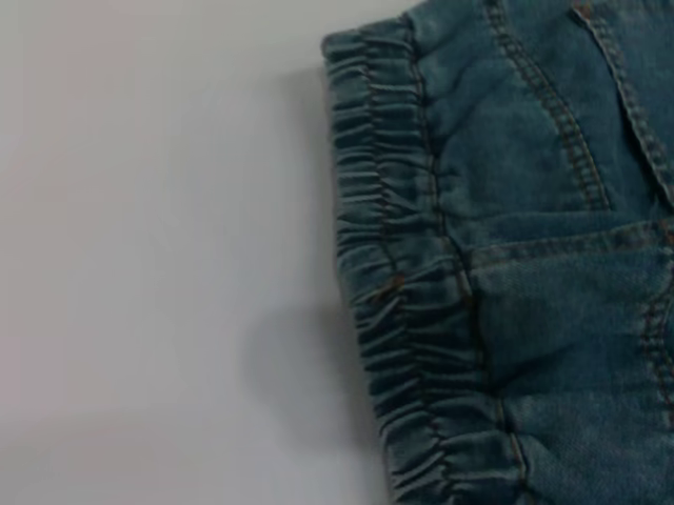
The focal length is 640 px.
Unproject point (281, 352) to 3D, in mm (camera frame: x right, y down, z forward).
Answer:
(-19, 38, 246)

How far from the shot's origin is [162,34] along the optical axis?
0.327m

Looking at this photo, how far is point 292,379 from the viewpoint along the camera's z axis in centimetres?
24.1

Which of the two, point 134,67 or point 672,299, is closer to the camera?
point 672,299

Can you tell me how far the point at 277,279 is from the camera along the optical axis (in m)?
0.262

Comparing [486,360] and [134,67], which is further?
[134,67]

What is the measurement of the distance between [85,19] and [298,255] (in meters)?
0.170

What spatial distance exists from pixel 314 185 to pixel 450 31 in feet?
0.315

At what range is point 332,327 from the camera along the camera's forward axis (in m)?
0.252

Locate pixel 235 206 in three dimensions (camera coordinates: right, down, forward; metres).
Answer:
(-0.041, -0.021, 0.278)

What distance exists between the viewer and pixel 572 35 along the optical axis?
29.2 cm

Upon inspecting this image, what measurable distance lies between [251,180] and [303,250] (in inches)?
1.68

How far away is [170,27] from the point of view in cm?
32.9

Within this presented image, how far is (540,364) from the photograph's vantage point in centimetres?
22.6

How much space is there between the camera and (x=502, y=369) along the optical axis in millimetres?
228

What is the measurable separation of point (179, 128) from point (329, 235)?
0.294 feet

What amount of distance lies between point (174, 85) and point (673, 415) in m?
0.252

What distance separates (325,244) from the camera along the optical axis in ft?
0.883

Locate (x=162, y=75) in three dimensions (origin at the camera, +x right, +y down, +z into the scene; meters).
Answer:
(-0.082, -0.088, 0.315)

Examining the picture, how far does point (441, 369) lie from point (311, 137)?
4.91 inches
